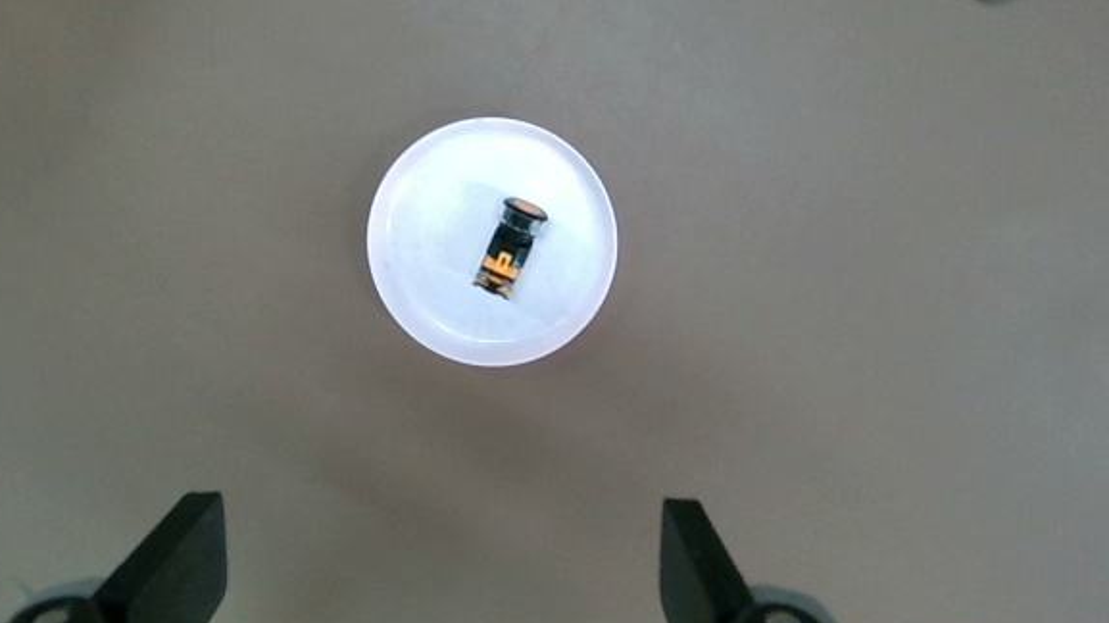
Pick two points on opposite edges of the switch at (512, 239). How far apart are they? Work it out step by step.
True size ≈ 6.9 cm
Edges: (492, 291), (528, 202)
Apparent size = √((528 - 492)² + (291 - 202)²) = 96 px
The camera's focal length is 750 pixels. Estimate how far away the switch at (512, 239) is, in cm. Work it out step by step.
Distance = focal length × true size / apparent size = 750 × 6.9 / 96 = 53.9 cm
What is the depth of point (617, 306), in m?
0.57
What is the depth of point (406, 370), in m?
0.59
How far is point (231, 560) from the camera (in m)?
0.62
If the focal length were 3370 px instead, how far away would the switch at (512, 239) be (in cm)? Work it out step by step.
Distance = focal length × true size / apparent size = 3370 × 6.9 / 96 = 242.2 cm
